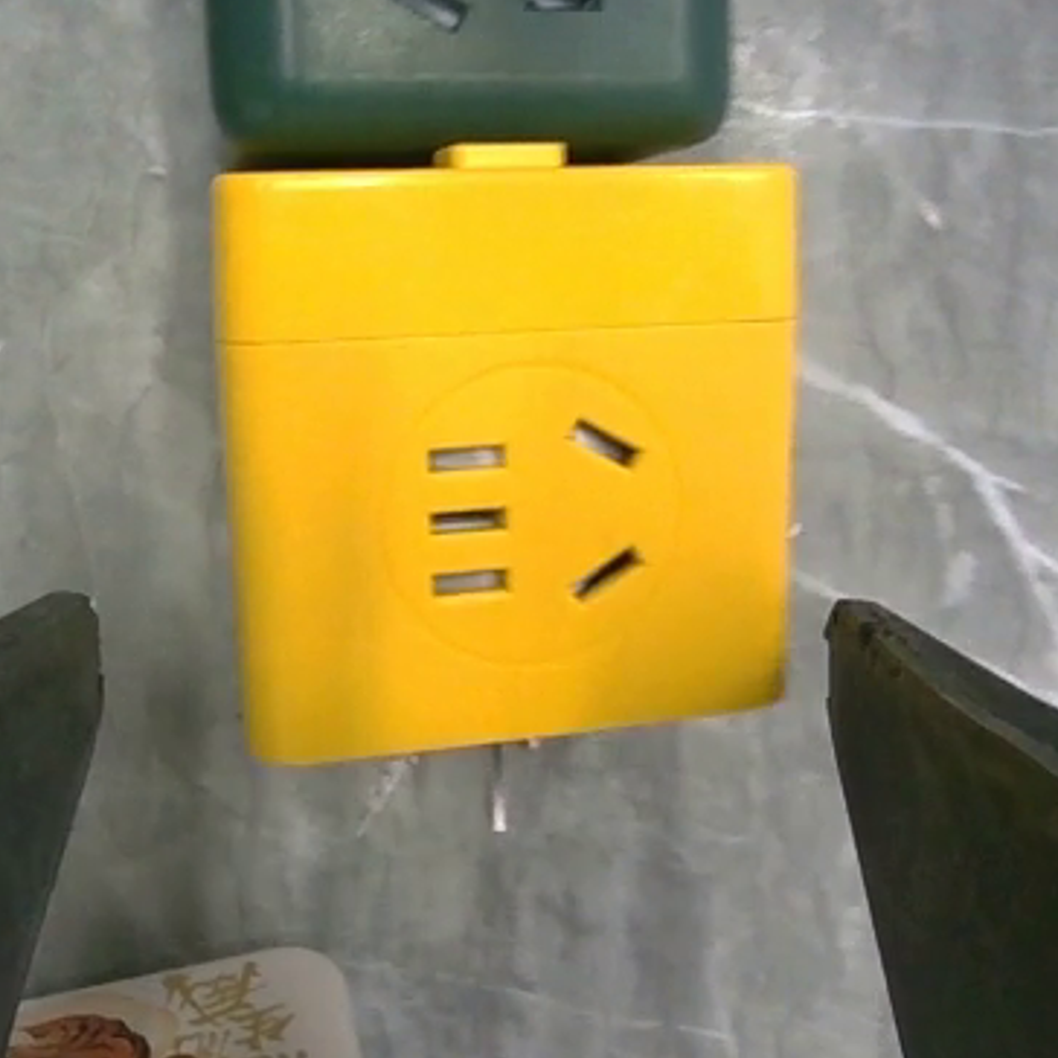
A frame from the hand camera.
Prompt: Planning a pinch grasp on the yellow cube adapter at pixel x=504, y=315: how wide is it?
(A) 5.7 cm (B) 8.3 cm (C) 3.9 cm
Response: (A)

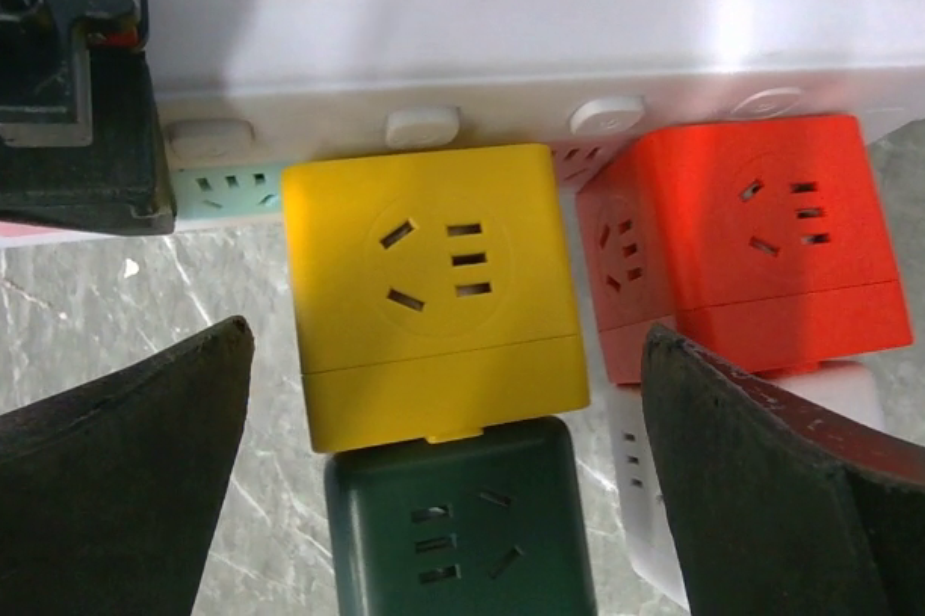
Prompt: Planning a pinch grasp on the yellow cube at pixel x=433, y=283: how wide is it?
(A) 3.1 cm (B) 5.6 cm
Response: (B)

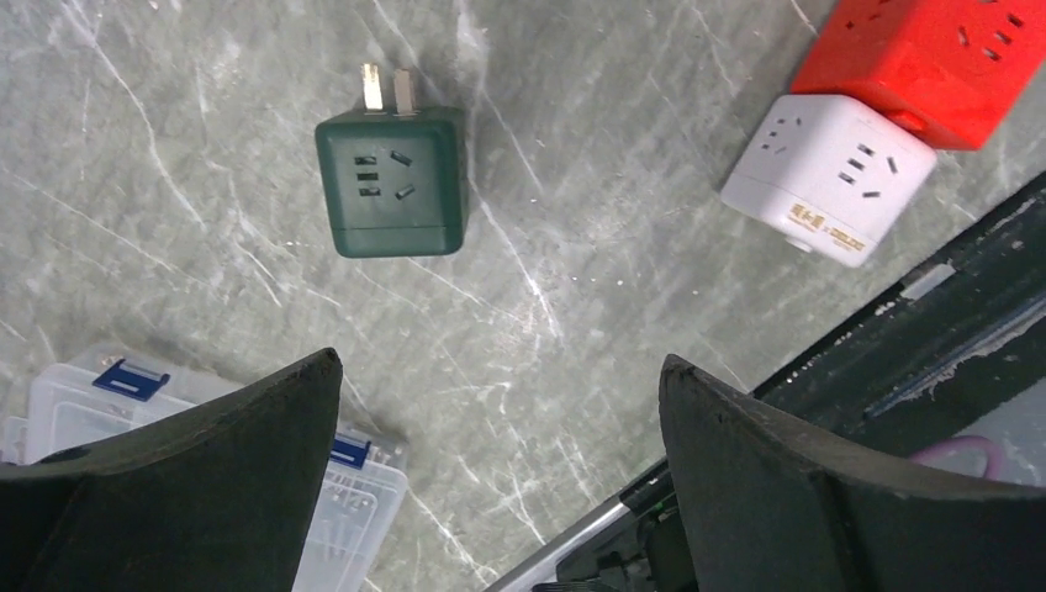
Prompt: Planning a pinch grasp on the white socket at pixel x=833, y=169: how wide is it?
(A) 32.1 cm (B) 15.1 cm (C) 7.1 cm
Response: (C)

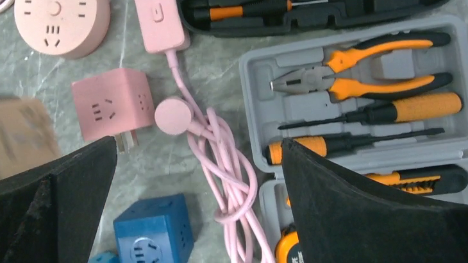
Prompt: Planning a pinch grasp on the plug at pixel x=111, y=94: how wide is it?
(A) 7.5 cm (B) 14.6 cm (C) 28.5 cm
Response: (A)

